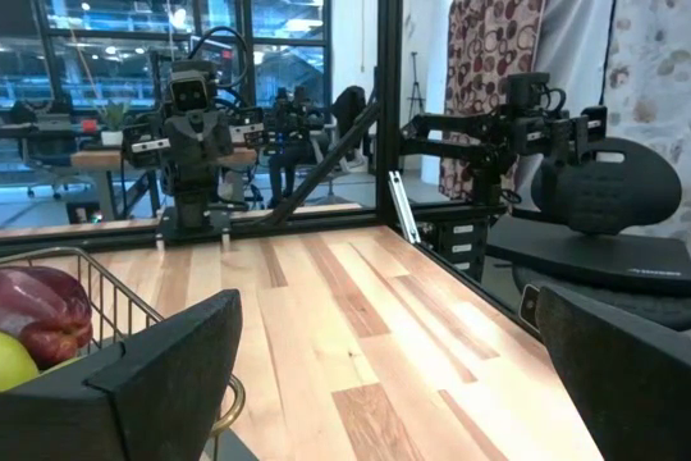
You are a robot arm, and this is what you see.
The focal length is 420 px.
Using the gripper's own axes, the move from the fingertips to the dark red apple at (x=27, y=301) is 228 mm left, 81 mm down and 146 mm forward.
